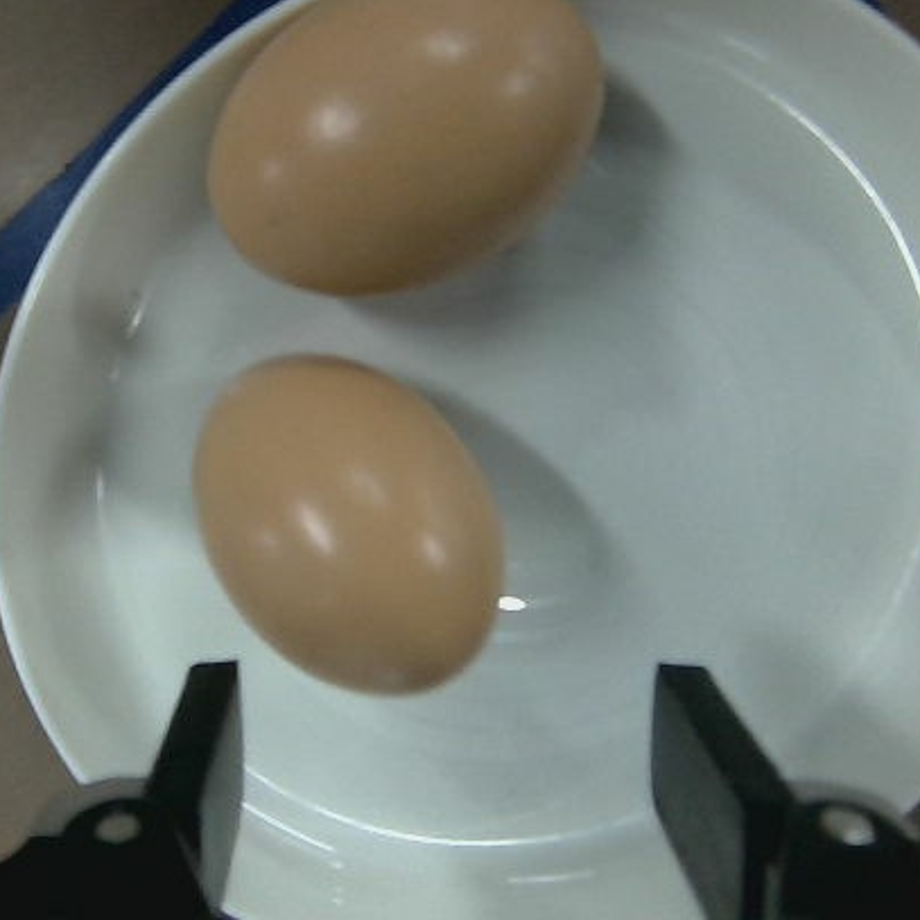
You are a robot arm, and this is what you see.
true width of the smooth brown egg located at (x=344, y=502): 2 in.
